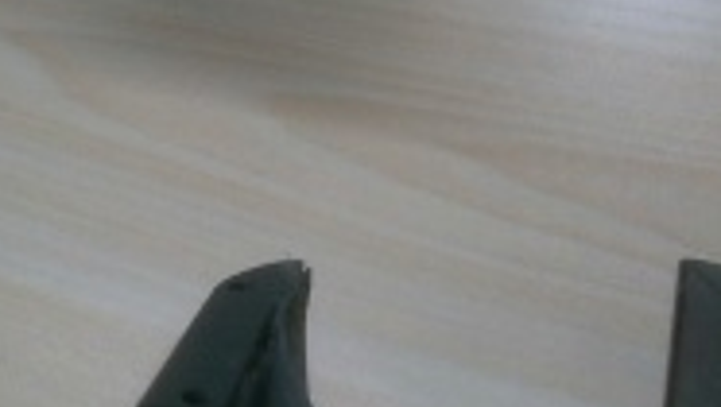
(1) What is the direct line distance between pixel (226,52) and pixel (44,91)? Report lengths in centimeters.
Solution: 4.9
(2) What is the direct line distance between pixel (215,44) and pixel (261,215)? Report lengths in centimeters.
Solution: 5.9
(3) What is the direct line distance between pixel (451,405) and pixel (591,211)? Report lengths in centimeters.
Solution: 5.1
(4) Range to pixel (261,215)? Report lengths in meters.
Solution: 0.189
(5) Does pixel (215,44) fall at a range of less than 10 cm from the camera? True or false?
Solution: false
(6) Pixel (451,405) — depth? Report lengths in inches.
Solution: 6.0
